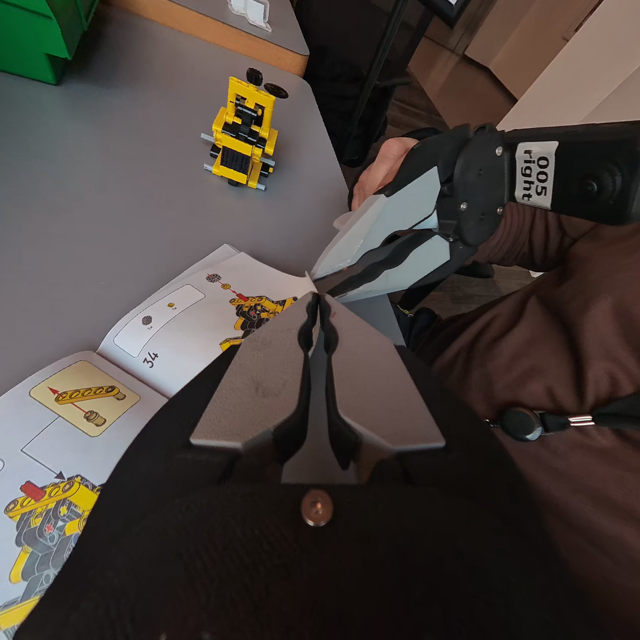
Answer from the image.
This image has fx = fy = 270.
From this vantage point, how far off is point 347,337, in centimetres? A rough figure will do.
10 centimetres
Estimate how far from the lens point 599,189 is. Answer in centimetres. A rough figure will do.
14 centimetres
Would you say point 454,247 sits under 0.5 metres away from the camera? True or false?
true
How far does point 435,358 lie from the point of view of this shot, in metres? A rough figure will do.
0.36 metres
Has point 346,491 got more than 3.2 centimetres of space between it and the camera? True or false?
true
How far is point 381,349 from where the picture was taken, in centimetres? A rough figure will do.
9 centimetres
